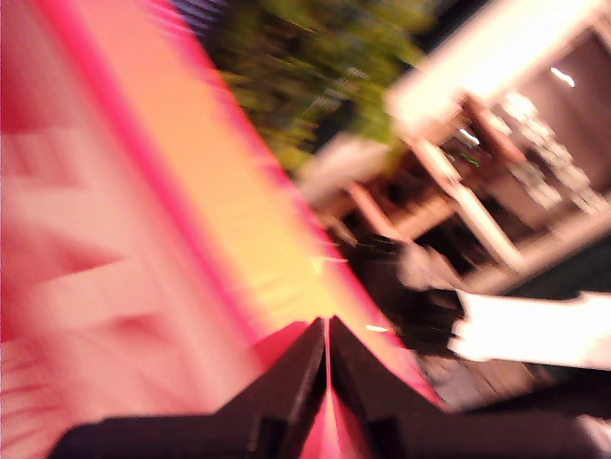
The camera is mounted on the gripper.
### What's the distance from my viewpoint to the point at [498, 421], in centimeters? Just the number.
5.6

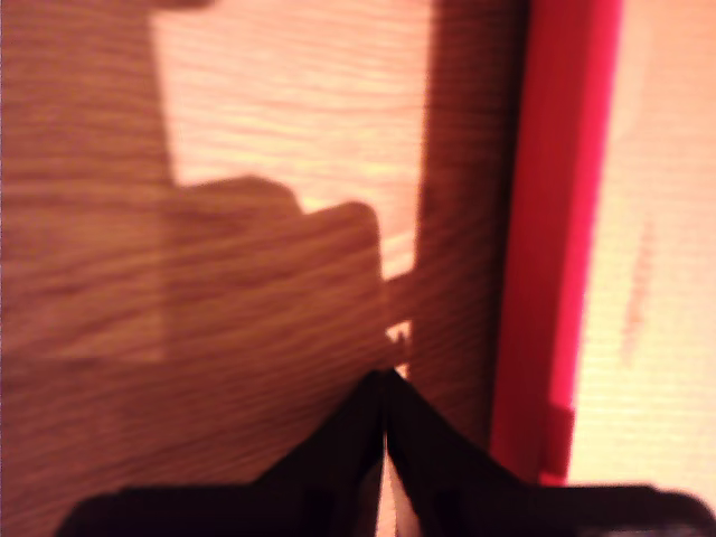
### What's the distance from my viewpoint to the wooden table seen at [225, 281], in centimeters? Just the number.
11.6

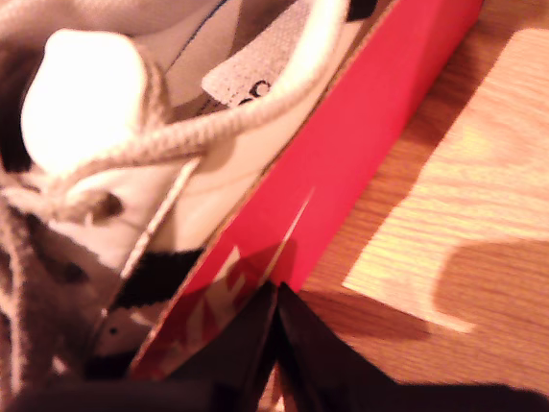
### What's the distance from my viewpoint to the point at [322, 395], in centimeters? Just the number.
7.1

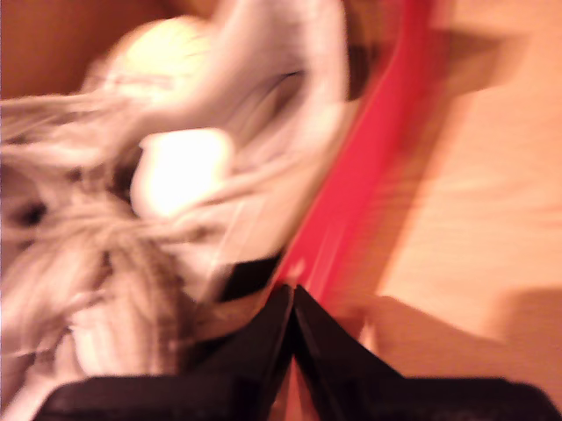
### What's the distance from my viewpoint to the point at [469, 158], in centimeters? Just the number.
21.3

